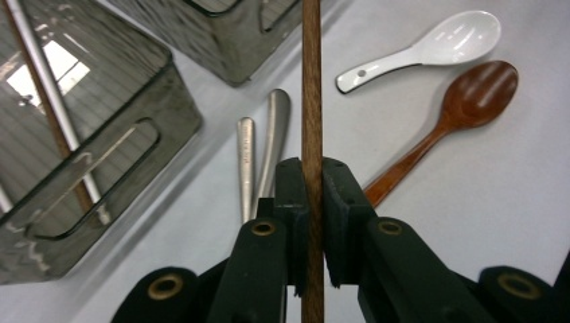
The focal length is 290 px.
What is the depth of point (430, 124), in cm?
22.7
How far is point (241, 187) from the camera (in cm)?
21.0
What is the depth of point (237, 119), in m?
0.229
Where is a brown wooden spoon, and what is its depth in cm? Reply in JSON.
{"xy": [480, 93], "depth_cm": 21.3}
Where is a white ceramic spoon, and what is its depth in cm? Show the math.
Position in the image: (464, 37)
Endpoints: (348, 70), (499, 27)
Size in the image = √((499 - 348)² + (70 - 27)²) = 157 px
True size ≈ 12.3 cm
Depth = focal length · true size / size in the image = 290 · 12.3 / 157 = 22.7 cm
